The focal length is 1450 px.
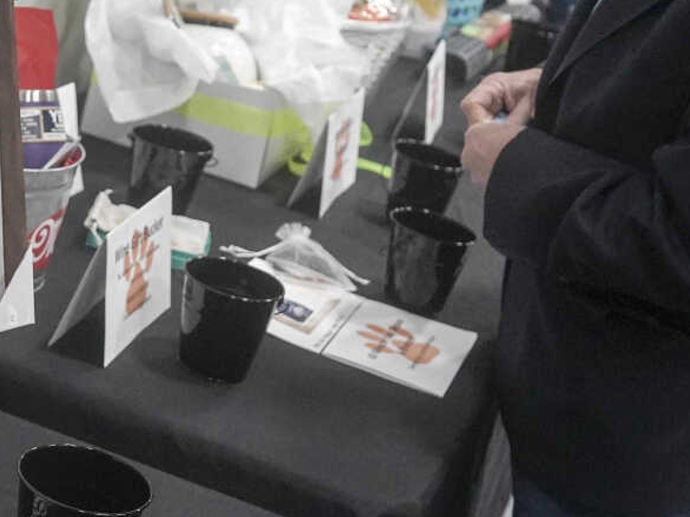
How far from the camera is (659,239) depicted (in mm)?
1250

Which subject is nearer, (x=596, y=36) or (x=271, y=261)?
(x=596, y=36)

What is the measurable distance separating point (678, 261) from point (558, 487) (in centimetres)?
33

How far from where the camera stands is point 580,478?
1453 millimetres

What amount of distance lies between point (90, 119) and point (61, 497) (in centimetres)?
98

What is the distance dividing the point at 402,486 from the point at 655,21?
0.46m

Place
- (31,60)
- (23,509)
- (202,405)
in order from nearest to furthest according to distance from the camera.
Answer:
(23,509)
(202,405)
(31,60)

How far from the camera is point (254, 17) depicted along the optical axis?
6.56 ft

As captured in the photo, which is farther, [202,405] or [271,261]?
[271,261]

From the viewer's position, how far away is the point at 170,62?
1836mm

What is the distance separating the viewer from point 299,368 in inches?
57.3

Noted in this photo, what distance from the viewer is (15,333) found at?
1.36 m

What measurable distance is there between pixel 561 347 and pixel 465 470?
17 centimetres

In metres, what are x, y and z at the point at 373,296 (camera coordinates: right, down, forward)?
(0.03, 0.04, 1.67)

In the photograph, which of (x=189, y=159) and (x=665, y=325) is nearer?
(x=665, y=325)

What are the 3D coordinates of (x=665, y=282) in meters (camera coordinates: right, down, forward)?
(0.26, 0.02, 1.27)

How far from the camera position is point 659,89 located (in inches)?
51.1

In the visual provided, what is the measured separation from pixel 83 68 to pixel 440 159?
1.74 feet

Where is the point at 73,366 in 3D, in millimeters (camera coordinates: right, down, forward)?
(-249, 100, 1326)

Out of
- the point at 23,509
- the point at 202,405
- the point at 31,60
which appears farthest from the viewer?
the point at 31,60

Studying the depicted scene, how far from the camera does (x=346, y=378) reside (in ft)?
4.79

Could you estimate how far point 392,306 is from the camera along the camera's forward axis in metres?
1.64

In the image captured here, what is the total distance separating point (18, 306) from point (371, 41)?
3.74 ft
